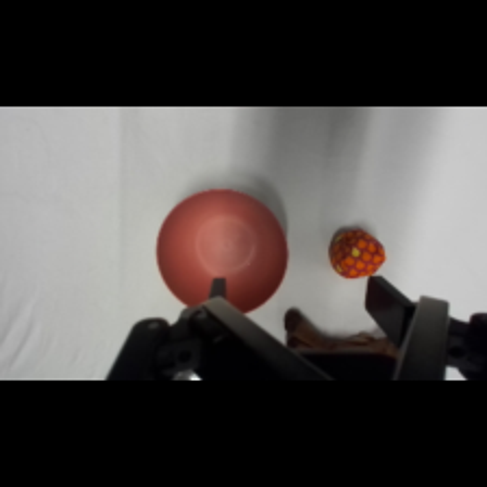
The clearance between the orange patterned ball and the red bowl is 64 mm.
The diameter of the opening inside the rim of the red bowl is 164 mm.
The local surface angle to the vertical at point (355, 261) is 79 degrees.
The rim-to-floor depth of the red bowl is 54 mm.
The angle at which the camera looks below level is 77 degrees.
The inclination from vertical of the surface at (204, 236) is 85 degrees.
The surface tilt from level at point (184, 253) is 49 degrees.
